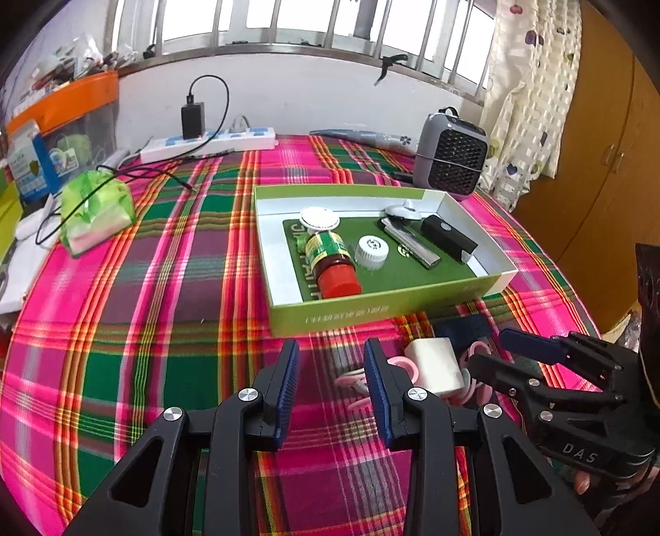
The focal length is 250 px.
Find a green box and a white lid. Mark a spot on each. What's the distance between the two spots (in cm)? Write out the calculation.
Green box: at (292, 315), depth ~ 14.6 cm
White lid: at (372, 250), depth ~ 20.9 cm
Gap in the image plane ~ 7.3 cm
Depth gap = 20.9 - 14.6 = 6.3 cm
Straight-line distance = sqrt(gap in the image plane**2 + depth gap**2) = sqrt(7.3**2 + 6.3**2) = 9.6 cm
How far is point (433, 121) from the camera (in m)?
0.281
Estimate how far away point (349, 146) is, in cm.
46.7
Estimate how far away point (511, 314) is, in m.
0.210
